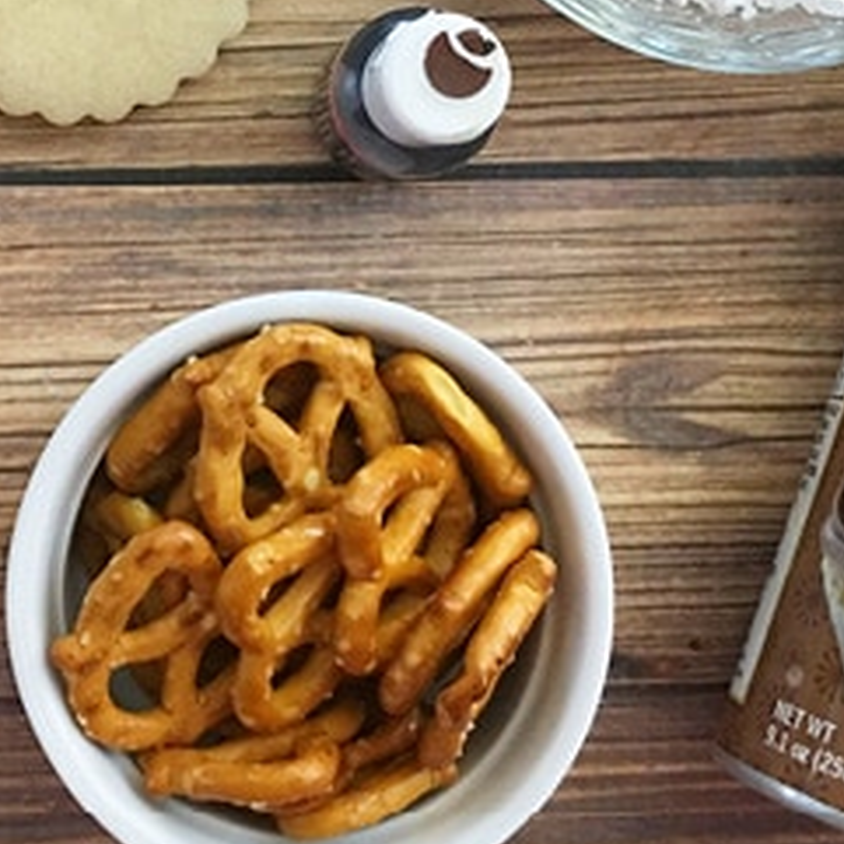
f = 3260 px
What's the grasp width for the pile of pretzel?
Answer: 6.7 centimetres.
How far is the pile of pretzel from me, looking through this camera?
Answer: 44.8 centimetres.
